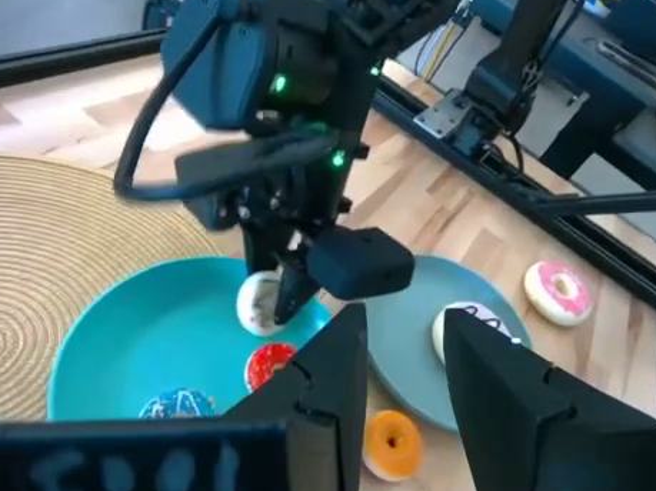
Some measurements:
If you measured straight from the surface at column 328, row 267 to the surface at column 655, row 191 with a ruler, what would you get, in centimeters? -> It comes to 49.7 centimetres.
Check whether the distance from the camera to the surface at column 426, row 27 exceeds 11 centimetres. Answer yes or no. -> yes
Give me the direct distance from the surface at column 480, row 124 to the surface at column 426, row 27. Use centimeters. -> I'd say 41.4 centimetres.
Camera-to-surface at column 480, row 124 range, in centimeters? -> The camera is 62.5 centimetres from the surface at column 480, row 124.
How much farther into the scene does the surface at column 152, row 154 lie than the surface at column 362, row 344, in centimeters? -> Approximately 38.5 centimetres.
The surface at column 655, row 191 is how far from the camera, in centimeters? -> Approximately 54.0 centimetres.
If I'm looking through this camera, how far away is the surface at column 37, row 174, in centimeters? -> Its depth is about 41.0 centimetres.
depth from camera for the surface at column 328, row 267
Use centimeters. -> The surface at column 328, row 267 sits about 26.7 centimetres away.
